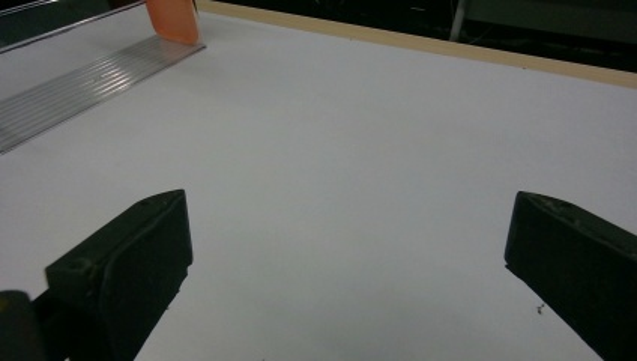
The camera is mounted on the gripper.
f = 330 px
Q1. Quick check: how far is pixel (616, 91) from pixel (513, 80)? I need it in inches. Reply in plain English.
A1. Taking depth into account, pixel (616, 91) and pixel (513, 80) are 3.5in apart.

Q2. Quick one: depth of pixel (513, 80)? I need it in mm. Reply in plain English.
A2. In camera coordinates, pixel (513, 80) has a depth of 328mm.

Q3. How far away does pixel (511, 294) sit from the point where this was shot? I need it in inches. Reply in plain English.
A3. The camera is separated from pixel (511, 294) by 6.9in.

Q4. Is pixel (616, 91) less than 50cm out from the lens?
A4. Yes.

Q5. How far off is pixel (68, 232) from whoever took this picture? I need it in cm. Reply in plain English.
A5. The distance between the lens and pixel (68, 232) is 21.7cm.

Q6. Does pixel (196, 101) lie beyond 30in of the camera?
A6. No.

